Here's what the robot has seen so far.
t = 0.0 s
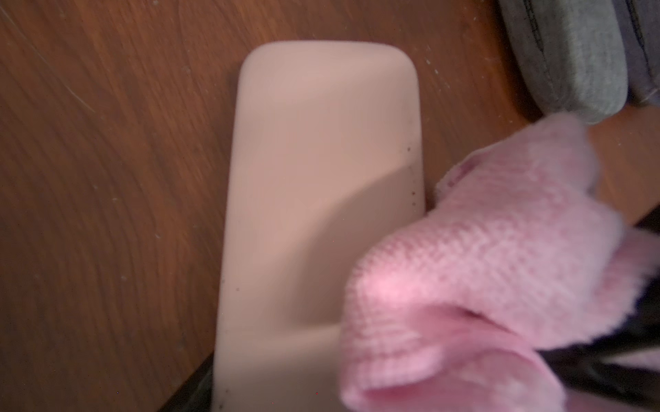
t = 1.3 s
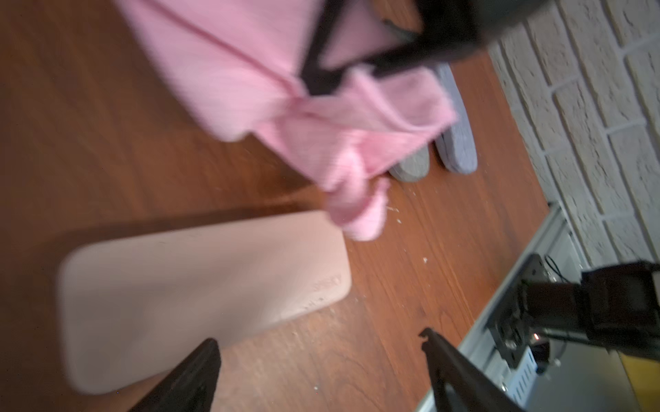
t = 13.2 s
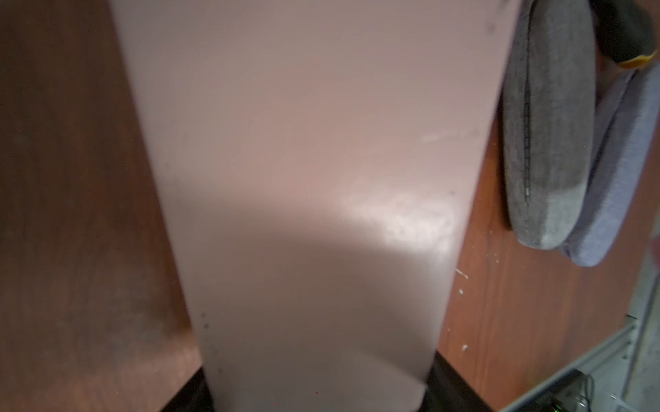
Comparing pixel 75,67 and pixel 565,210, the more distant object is pixel 565,210.
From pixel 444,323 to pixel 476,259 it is 5.5 centimetres.
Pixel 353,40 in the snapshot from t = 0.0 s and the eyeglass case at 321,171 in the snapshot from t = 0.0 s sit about 9.3 centimetres from each other.
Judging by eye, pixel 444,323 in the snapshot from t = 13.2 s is 18.7 centimetres from the camera.
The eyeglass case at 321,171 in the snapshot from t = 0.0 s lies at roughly 8.4 centimetres from the camera.
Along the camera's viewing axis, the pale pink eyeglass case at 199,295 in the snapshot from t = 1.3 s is 13.8 centimetres out.
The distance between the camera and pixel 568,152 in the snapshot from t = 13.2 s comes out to 14.9 centimetres.
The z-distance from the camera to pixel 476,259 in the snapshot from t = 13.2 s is 18.8 centimetres.
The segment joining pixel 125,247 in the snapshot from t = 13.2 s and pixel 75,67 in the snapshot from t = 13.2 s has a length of 6.2 centimetres.
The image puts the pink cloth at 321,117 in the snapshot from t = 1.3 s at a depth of 11.1 centimetres.
